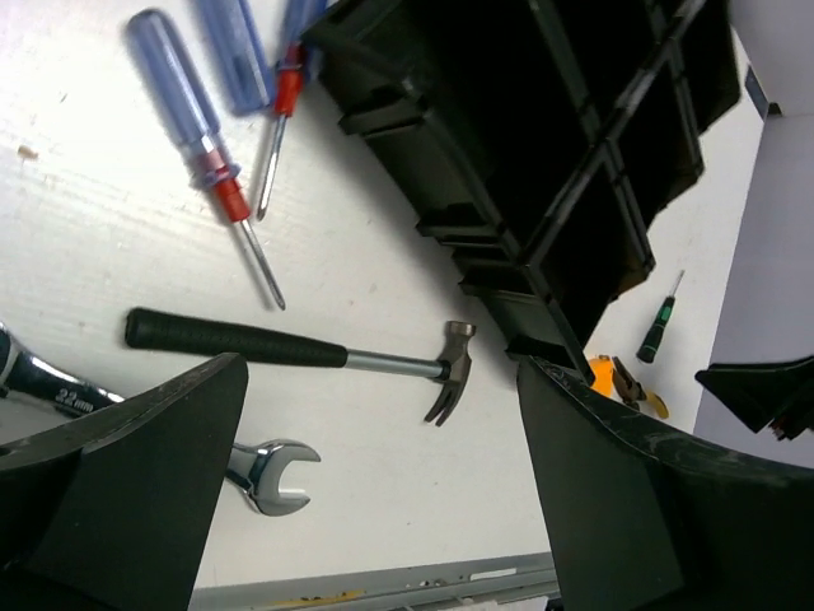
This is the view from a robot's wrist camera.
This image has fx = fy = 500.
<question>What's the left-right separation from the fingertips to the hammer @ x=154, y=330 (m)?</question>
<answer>0.117 m left</answer>
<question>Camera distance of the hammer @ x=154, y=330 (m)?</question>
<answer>0.250 m</answer>
